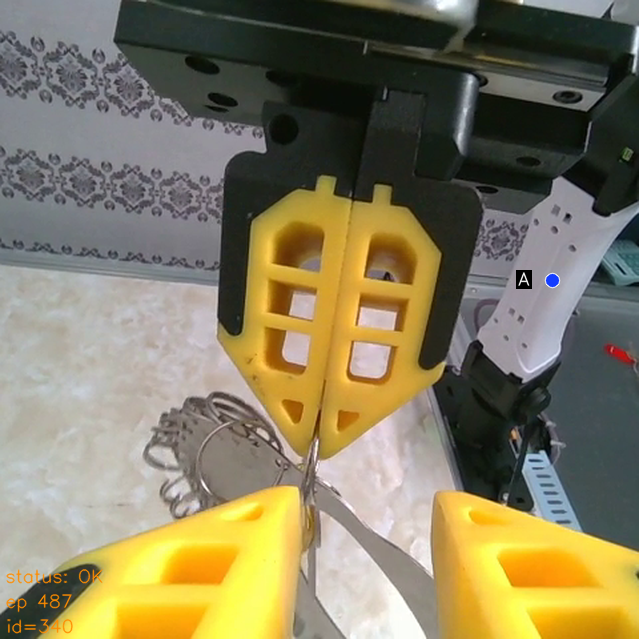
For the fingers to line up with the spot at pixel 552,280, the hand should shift 14.8 centimeters right.
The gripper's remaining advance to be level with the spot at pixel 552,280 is 32.4 centimeters.
